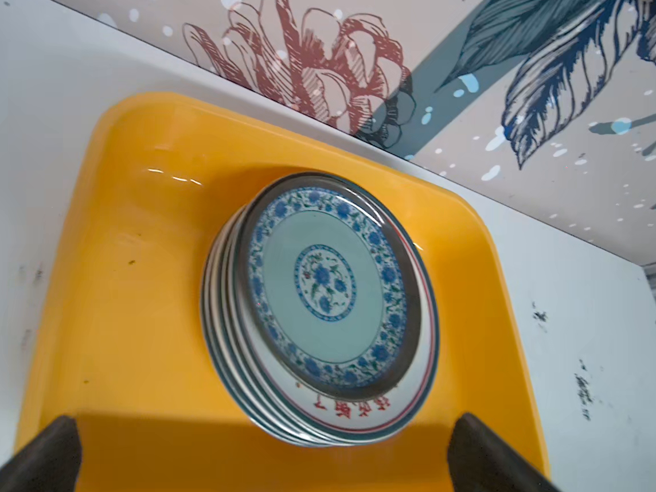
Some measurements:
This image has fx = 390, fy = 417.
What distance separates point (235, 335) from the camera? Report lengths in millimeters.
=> approx. 236mm
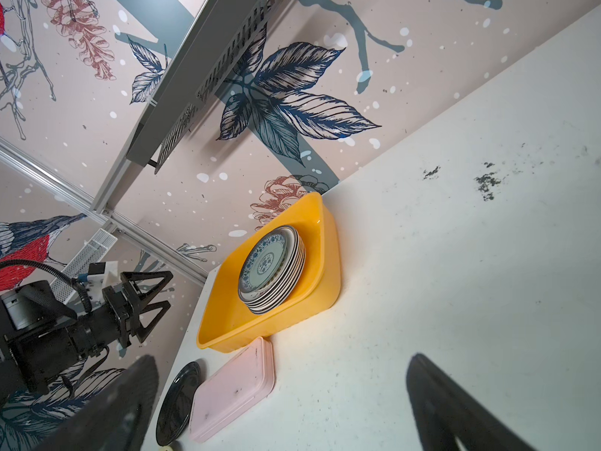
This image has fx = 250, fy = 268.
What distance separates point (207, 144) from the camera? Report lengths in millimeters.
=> approx. 624mm
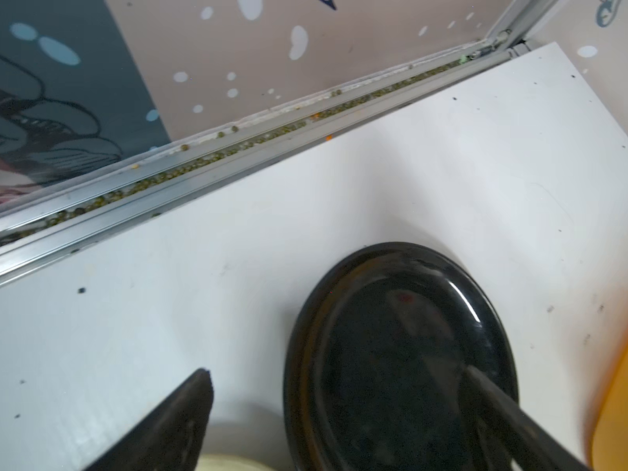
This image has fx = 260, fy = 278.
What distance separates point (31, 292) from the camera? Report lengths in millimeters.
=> approx. 143mm
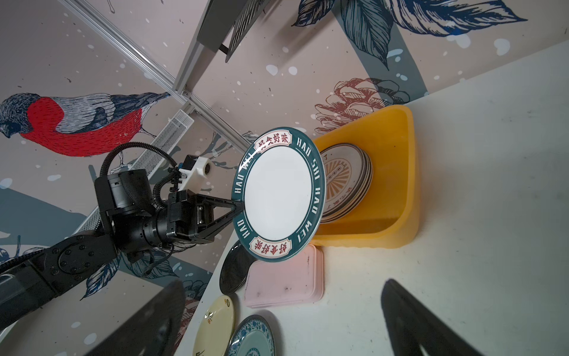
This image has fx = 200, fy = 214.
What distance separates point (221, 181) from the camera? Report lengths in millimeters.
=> approx. 794mm
